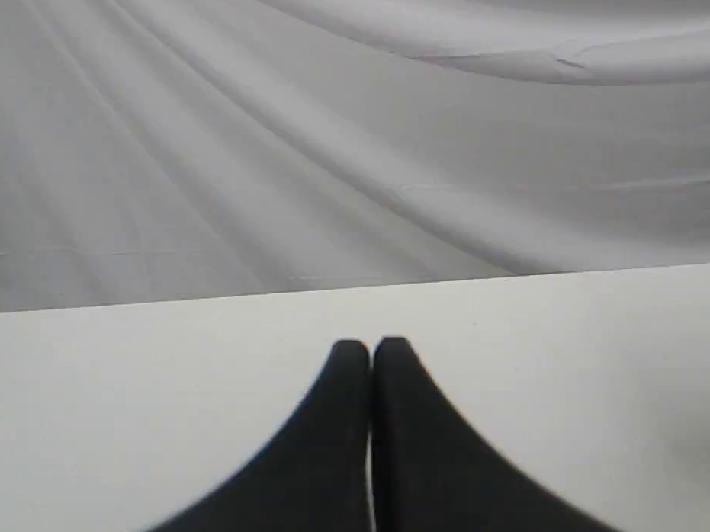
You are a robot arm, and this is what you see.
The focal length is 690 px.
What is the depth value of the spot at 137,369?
Looks like 617mm.
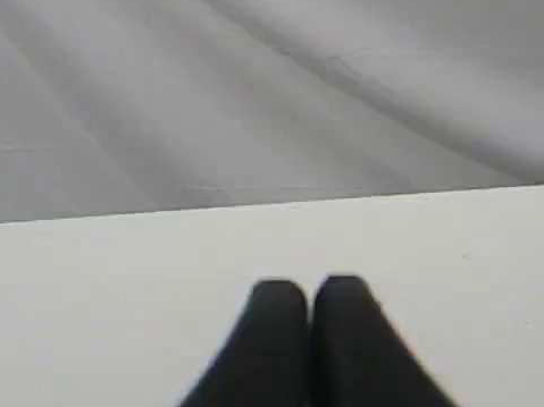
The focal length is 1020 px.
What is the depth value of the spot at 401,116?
Looks like 1229mm.
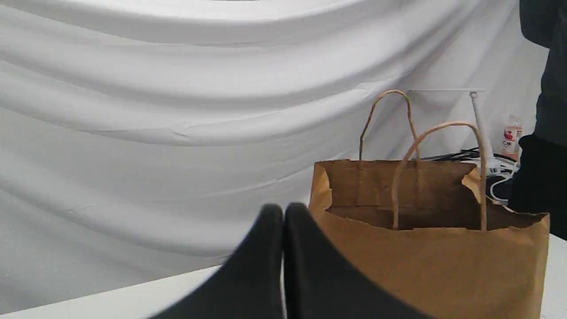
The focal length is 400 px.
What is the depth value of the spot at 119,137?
Looks like 1080mm.
